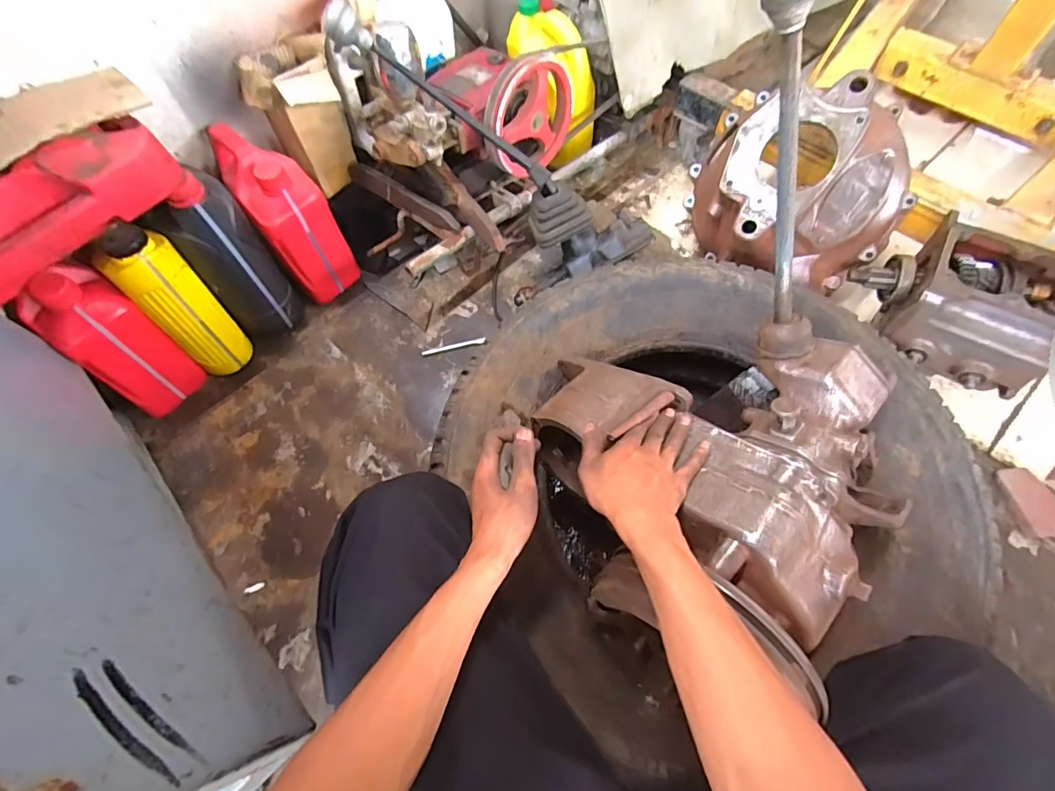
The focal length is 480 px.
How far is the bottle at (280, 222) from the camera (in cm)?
87.0
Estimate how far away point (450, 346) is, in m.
0.903
